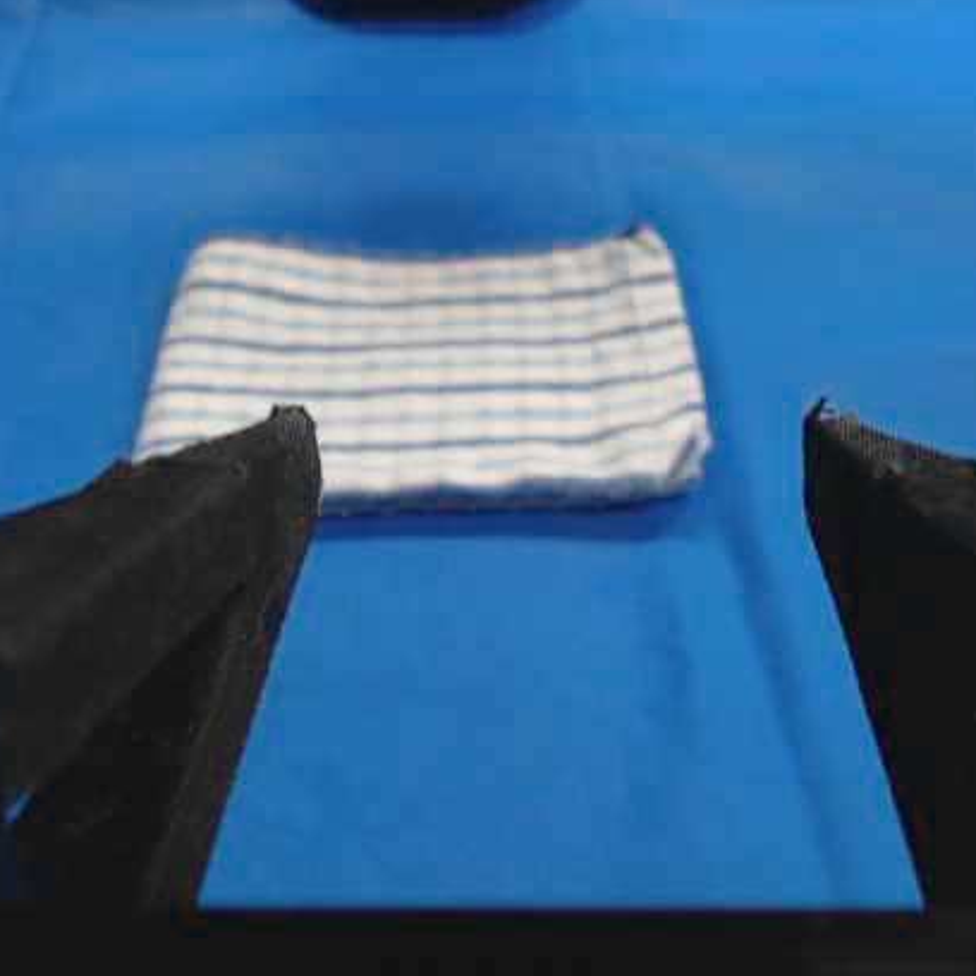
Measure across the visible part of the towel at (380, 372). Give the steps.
Physical span: about 18.4 cm
Edge pixels: (154, 378), (697, 365)
Span in the image = sqrt((697 - 154)^2 + (378 - 365)^2) = 543 px
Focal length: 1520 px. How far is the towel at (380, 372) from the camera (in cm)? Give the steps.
Distance = focal length * physical span / span in the image = 1520 * 18.4 / 543 = 51.5 cm
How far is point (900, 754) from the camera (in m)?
0.138
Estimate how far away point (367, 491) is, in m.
0.476
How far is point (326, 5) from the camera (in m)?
0.757
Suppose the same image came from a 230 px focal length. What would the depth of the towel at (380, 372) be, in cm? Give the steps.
Distance = focal length * physical span / span in the image = 230 * 18.4 / 543 = 7.8 cm
